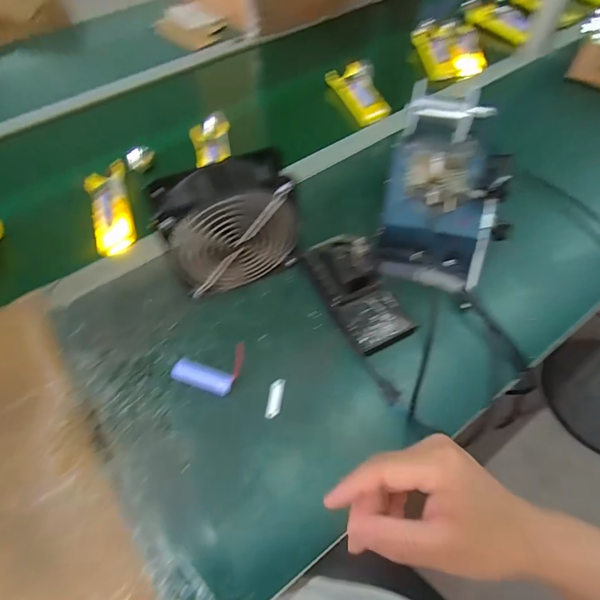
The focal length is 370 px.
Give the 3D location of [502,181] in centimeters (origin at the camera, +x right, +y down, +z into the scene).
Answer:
(22.6, -13.2, 41.8)

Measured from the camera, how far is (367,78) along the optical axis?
0.645 m

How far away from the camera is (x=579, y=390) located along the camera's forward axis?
3.599 ft

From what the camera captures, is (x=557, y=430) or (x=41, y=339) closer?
(x=41, y=339)

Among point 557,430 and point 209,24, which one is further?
point 557,430

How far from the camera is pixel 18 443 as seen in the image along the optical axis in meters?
0.359

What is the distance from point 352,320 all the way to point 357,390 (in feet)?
0.272

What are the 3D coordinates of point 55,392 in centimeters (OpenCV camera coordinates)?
(-25.7, 9.7, 39.0)

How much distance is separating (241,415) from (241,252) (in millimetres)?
177

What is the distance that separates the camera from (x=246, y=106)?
84.4 centimetres

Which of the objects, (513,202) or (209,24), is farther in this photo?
(209,24)

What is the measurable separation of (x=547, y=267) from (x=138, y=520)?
1.985 feet

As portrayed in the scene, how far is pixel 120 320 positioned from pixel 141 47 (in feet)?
2.851

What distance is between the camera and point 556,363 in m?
1.129

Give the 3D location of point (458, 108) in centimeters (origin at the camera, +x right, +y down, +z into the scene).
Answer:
(18.6, -22.4, 43.8)

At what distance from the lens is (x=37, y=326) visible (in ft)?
1.424

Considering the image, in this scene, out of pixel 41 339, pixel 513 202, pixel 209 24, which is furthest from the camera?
pixel 209 24

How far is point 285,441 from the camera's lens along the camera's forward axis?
0.379 m

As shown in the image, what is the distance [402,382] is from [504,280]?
30.1cm

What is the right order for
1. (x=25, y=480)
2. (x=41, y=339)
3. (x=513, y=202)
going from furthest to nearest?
(x=513, y=202) → (x=41, y=339) → (x=25, y=480)

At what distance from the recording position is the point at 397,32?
36.80 inches

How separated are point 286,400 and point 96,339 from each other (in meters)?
0.236

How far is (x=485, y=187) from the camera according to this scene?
424mm
